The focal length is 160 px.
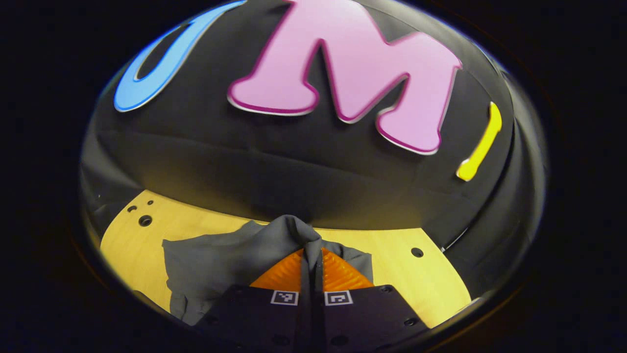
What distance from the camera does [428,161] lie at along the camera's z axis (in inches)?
9.24

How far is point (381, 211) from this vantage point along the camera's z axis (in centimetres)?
33.9

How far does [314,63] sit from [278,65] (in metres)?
0.042

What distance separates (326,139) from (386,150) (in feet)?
0.311

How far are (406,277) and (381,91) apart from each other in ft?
1.445

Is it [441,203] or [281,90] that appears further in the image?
[441,203]

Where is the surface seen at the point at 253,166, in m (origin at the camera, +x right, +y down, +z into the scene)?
(-0.098, -0.024, 0.244)

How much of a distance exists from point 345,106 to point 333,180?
0.138 meters

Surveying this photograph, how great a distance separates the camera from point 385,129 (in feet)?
0.637

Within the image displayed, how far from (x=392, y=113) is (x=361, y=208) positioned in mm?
229

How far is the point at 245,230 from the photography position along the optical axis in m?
0.317

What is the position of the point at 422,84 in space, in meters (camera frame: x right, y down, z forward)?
(0.148, -0.148, 0.135)

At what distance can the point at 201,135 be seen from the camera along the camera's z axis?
195 millimetres

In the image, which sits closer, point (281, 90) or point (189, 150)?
point (281, 90)

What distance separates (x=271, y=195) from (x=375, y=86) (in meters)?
0.270

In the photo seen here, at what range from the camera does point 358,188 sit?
28.0cm

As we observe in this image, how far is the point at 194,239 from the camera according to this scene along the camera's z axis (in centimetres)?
24.5

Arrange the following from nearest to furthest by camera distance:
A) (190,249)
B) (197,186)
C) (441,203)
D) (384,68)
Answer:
1. (384,68)
2. (190,249)
3. (197,186)
4. (441,203)

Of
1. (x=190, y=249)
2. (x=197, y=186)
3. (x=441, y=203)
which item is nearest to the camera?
(x=190, y=249)

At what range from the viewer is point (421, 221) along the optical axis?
1.330 ft

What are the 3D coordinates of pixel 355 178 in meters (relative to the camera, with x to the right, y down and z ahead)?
(0.072, -0.003, 0.263)

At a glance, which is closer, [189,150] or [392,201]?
[189,150]

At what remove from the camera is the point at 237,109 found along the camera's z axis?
0.174 meters
